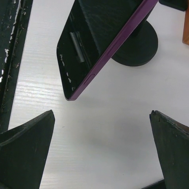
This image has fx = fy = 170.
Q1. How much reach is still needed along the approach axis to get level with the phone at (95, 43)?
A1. Roughly 2.2 cm ahead of the tips.

